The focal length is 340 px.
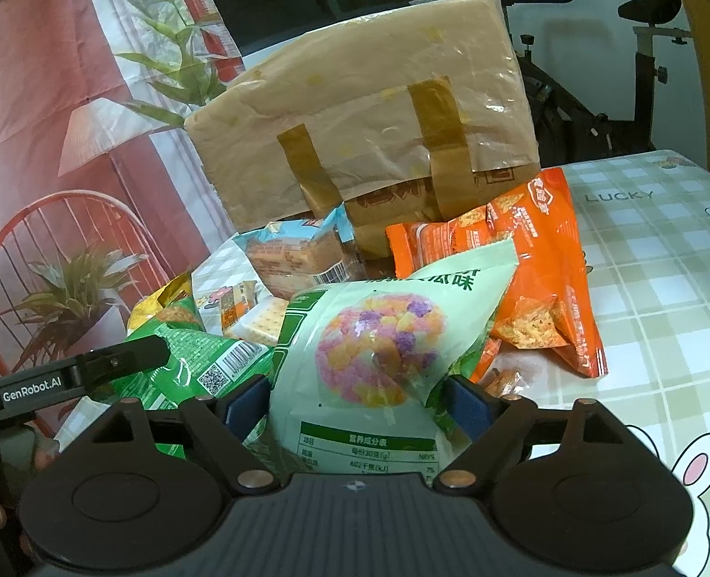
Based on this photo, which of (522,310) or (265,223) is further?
(265,223)

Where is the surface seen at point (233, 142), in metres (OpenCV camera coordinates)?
(-0.106, -0.128, 0.268)

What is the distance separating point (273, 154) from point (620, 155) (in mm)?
1131

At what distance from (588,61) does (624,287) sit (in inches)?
52.15

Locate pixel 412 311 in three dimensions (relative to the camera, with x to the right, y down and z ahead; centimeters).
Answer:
(2.1, 0.8, 12.5)

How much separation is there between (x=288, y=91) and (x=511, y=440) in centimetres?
25.2

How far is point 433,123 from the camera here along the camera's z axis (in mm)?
206

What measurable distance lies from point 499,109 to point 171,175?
26.50 inches

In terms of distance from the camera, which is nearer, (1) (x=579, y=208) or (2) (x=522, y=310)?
(2) (x=522, y=310)

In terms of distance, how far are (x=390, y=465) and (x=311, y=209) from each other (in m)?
0.222

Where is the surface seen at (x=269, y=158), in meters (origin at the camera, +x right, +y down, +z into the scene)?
(-0.071, -0.108, 0.266)

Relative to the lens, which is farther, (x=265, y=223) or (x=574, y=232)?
(x=265, y=223)

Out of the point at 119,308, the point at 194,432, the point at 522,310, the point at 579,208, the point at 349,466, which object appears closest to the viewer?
the point at 194,432

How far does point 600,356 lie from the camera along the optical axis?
0.161 metres

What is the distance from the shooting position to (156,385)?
0.175 m

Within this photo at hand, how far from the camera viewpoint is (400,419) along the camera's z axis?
10.7 centimetres

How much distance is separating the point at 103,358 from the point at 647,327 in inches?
12.57

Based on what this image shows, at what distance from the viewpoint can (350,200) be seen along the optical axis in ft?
0.870

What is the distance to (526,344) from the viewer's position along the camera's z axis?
0.168 m

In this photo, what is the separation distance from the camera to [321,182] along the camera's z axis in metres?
0.263

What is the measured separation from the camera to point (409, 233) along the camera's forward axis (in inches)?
8.95

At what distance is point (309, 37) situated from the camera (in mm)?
191

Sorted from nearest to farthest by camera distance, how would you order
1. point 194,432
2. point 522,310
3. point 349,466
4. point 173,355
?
point 194,432 → point 349,466 → point 522,310 → point 173,355
